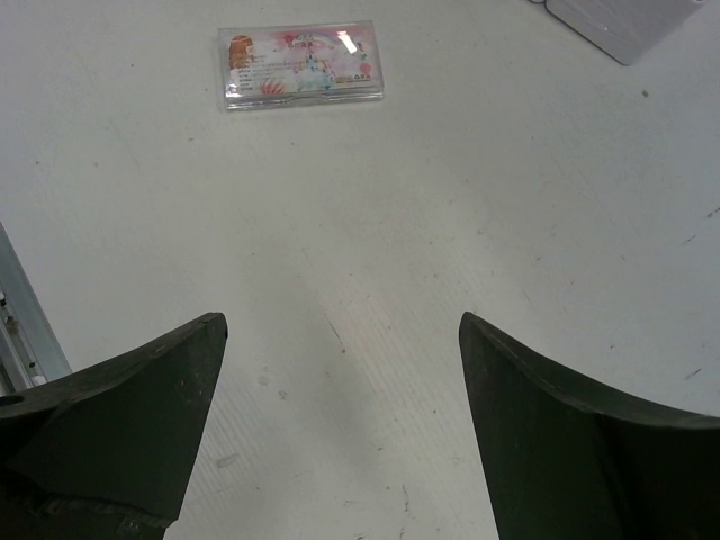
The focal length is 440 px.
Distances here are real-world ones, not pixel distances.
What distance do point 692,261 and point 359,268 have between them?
10.24 inches

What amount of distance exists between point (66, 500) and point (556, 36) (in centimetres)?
43.6

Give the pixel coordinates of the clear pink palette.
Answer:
(300,64)

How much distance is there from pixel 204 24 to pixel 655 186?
37.5 centimetres

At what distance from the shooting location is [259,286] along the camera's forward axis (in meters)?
0.30

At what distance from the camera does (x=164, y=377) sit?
105mm

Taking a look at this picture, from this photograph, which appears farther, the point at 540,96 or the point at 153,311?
the point at 540,96

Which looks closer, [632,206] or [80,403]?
[80,403]

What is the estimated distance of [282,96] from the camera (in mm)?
317

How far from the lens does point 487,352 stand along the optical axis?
0.394 feet

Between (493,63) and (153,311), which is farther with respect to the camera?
(493,63)

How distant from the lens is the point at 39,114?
1.002 ft

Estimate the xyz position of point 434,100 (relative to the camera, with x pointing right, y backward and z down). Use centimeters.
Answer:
(5.8, -34.2, -13.7)

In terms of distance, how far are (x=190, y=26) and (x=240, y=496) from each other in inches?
13.25

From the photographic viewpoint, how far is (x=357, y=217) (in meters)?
0.32

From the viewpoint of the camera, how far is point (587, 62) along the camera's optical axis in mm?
365

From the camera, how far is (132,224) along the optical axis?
297mm

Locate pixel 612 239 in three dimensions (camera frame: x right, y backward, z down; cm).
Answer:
(19.3, -33.4, -2.9)
